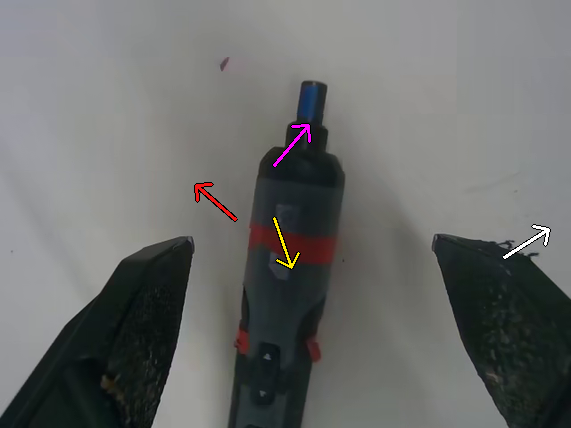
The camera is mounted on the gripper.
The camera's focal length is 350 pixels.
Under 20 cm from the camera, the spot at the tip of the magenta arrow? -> yep
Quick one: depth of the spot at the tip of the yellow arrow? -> 11.9 cm
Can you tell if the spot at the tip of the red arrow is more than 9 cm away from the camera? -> yep
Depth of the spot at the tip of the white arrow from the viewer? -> 12.3 cm
